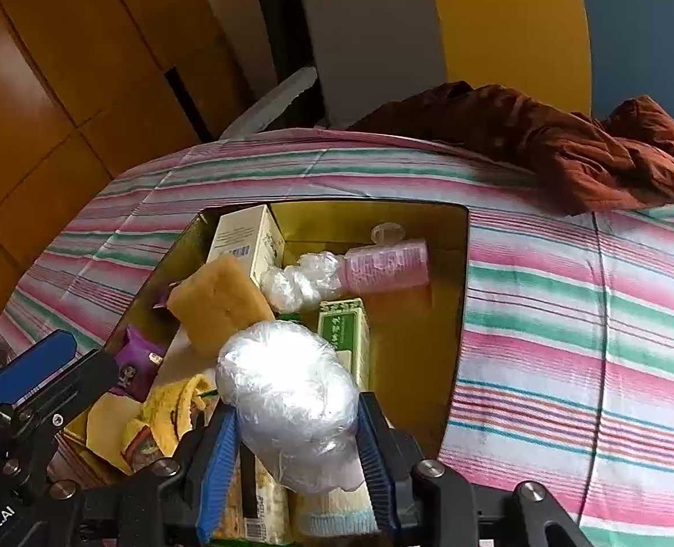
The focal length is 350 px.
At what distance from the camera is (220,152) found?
23.67 inches

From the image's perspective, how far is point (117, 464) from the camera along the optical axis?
0.626 ft

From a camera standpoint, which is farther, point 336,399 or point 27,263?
point 27,263

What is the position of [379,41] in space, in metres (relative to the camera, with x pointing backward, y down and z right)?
(-0.787, -0.618, 0.128)

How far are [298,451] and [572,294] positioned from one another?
0.827 feet

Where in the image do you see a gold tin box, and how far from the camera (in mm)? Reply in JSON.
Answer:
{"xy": [442, 319], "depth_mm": 257}

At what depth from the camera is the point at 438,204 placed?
265mm

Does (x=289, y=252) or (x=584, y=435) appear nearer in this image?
(x=584, y=435)

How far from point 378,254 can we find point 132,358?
22.3 centimetres

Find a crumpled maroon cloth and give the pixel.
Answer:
(591, 148)

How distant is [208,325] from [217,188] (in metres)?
0.329

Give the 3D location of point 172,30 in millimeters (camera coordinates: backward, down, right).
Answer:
(-942, -899, -549)

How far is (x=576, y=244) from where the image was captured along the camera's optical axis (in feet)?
0.890

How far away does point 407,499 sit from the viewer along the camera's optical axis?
0.067 metres

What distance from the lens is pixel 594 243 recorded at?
0.267 metres

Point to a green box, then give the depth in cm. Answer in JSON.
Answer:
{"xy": [345, 331], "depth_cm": 23.3}

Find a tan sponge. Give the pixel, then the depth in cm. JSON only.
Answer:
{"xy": [218, 302], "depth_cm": 22.6}

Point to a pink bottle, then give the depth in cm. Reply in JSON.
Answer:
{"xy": [385, 265], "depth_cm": 26.1}

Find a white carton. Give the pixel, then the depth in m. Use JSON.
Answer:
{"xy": [247, 239], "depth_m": 0.297}

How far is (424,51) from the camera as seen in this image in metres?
0.753

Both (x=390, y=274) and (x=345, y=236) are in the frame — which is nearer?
(x=390, y=274)

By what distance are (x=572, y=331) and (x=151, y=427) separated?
30.5 centimetres

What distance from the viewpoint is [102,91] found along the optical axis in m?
0.780
